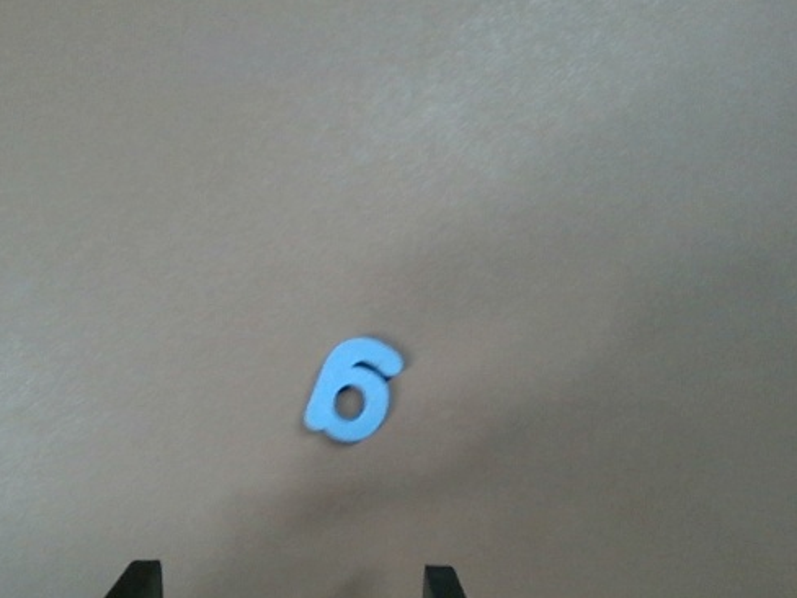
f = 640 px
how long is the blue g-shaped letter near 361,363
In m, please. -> 0.033
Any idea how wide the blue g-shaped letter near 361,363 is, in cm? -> 2.3
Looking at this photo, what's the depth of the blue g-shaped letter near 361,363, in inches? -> 7.9
